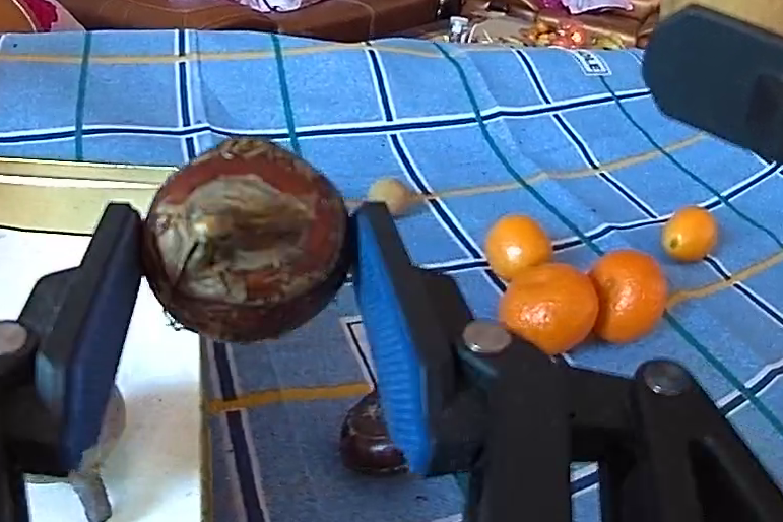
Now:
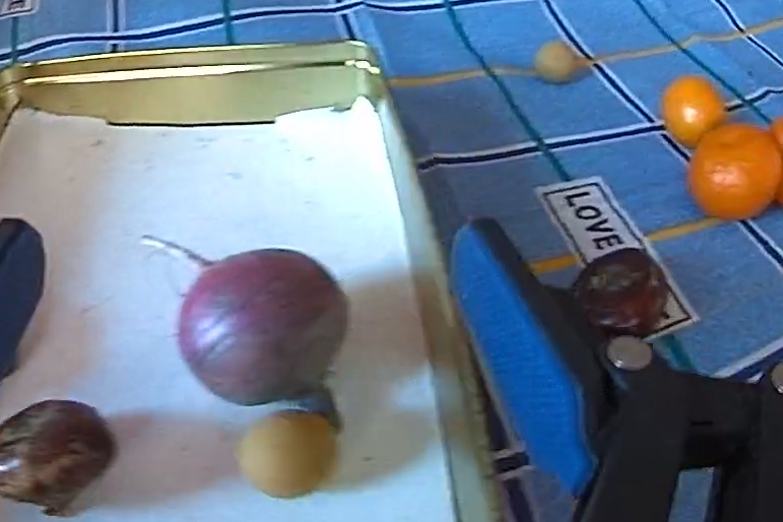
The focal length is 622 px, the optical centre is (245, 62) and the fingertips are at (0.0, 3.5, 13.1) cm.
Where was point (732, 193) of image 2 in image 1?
[541, 330]
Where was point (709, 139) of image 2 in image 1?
[521, 279]
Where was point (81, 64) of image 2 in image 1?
out of view
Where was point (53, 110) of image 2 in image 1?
out of view
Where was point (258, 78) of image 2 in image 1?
[91, 194]
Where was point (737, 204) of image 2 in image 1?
[550, 339]
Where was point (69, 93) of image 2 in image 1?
out of view
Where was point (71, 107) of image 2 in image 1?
out of view
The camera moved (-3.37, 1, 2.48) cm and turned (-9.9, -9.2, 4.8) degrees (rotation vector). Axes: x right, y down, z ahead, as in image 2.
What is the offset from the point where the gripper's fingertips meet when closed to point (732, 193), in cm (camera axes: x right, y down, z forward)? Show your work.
Match in image 1: (541, 330)
Lens distortion: too large to triangulate
Depth ≈ 20.1 cm
Right of the camera ≈ 20.9 cm
Down from the camera ≈ 5.6 cm
Offset = (right, down, depth) − fingertips = (20.9, 5.6, 20.1) − (0.0, 3.5, 13.1) = (20.9, 2.1, 7.0) cm
Between the fingers? no
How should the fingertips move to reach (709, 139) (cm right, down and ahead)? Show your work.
Match in image 1: (521, 279)
Lens distortion: too large to triangulate
Depth ≈ 22.3 cm
Right of the camera ≈ 21.1 cm
Down from the camera ≈ 3.5 cm
Offset = (right, down, depth) − fingertips = (21.1, 3.5, 22.3) − (0.0, 3.5, 13.1) = (21.1, 0.0, 9.2) cm
Between the fingers? no
